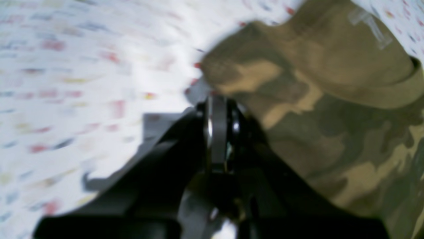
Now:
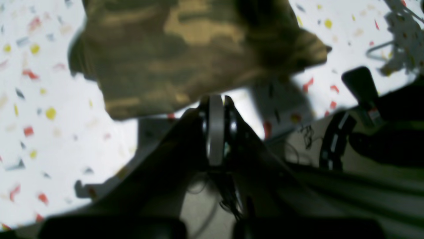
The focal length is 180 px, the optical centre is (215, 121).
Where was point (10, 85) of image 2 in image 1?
out of view
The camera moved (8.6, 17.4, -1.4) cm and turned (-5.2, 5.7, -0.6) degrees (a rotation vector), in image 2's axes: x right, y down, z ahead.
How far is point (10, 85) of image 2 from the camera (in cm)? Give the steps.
Match in image 1: out of view, so can't triangulate
Estimated depth ≈ 17.1 cm
